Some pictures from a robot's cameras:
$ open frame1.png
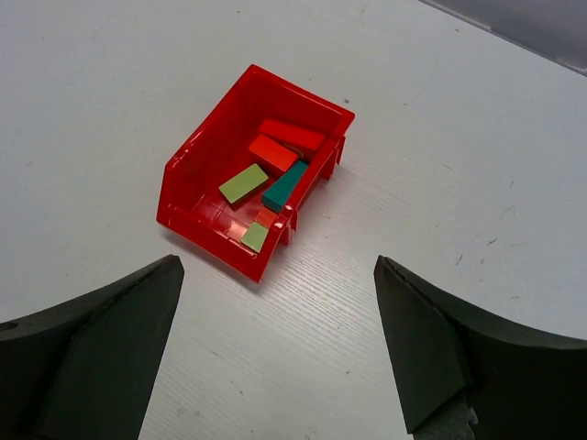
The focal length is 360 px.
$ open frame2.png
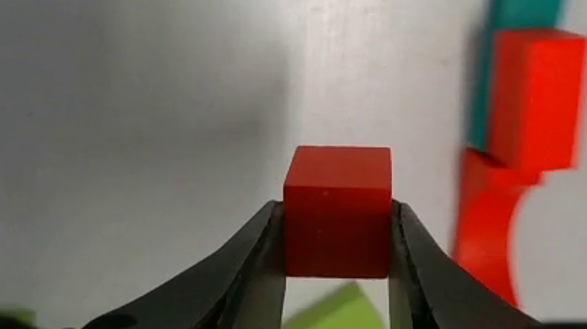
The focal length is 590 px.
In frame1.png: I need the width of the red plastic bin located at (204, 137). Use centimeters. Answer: Probably around 12 centimetres.
